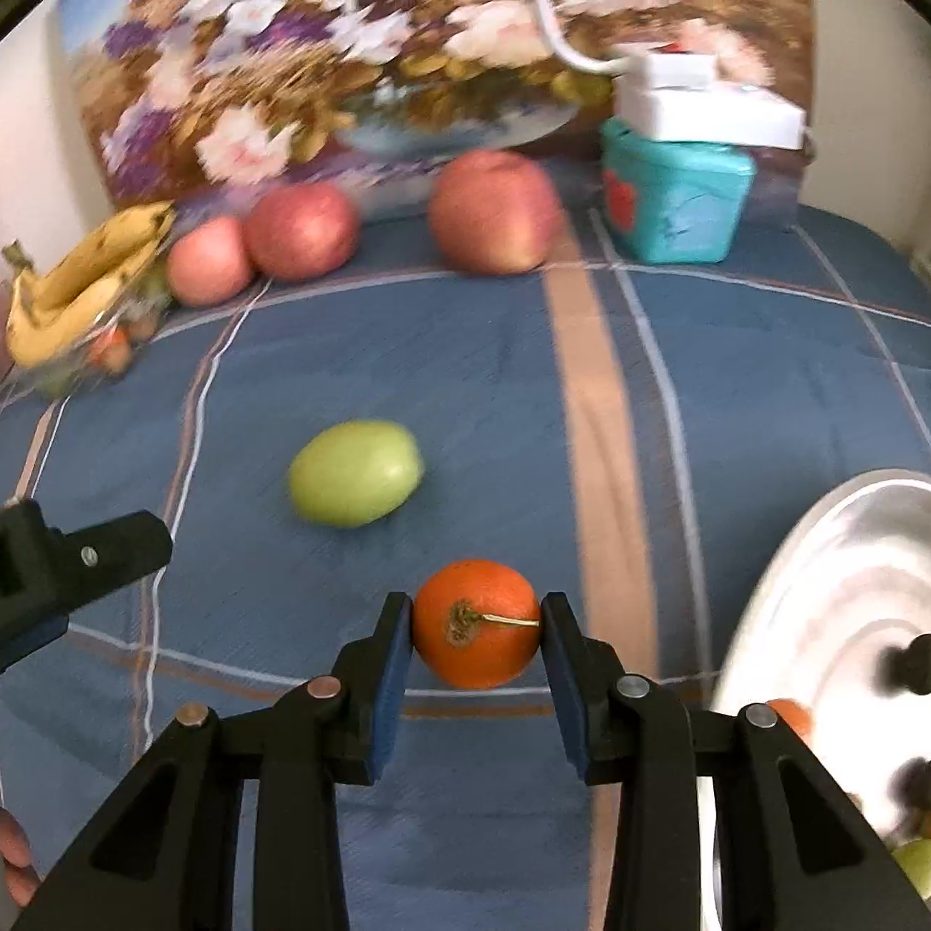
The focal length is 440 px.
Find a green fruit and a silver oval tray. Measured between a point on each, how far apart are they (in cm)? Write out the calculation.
Green fruit: at (357, 470), depth ≈ 15.0 cm
Silver oval tray: at (841, 615), depth ≈ 13.1 cm
Difference across the image ≈ 20.5 cm
Depth difference = 15.0 − 13.1 = 1.9 cm
Straight-line distance = √(difference across the image² + depth difference²) = √(20.5² + 1.9²) = 20.6 cm
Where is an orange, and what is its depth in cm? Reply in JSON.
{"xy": [472, 651], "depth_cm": 10.5}
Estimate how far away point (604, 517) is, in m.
0.161
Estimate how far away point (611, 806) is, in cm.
11.7
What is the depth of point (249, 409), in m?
0.208
